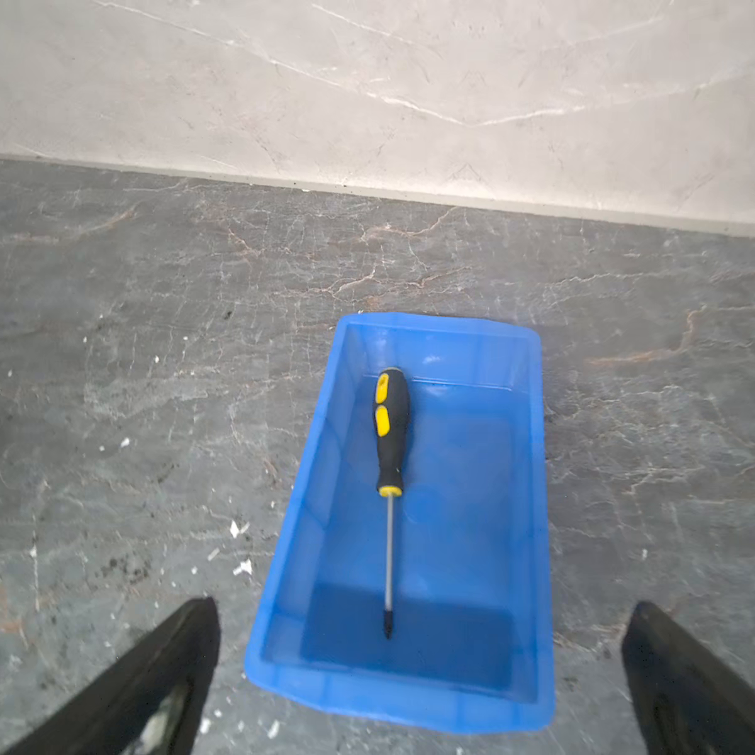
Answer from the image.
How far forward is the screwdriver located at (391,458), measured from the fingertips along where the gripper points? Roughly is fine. 16 centimeters
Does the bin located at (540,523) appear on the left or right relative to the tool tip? Right
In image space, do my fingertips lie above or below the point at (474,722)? Above
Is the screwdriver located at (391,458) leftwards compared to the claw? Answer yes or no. Yes
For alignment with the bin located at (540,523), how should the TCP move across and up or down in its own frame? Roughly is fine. 6 centimeters to the right, 7 centimeters down
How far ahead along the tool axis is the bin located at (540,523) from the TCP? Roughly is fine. 9 centimeters
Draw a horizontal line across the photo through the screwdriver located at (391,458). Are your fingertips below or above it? Below
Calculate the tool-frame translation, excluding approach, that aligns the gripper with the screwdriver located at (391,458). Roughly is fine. 2 centimeters to the left, 8 centimeters down
